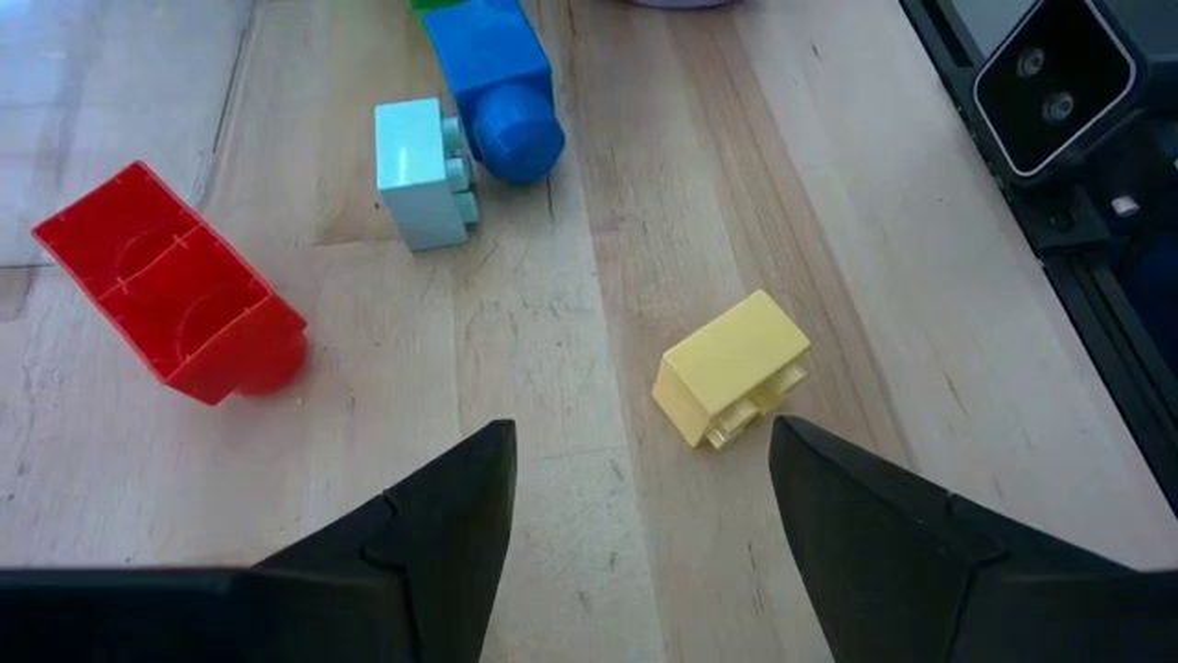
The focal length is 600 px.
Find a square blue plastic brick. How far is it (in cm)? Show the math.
Location: (488, 48)
Edge pixels: (458, 105), (550, 71)
Span in the image = √((550 − 458)² + (105 − 71)²) = 98 px
Real span ≈ 3.0 cm
Depth = focal length × real span / span in the image = 600 × 3.0 / 98 = 18.4 cm
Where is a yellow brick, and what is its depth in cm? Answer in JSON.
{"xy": [729, 374], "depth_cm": 14.0}
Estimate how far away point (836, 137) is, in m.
0.210
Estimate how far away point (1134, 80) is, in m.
0.154
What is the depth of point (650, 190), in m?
0.200
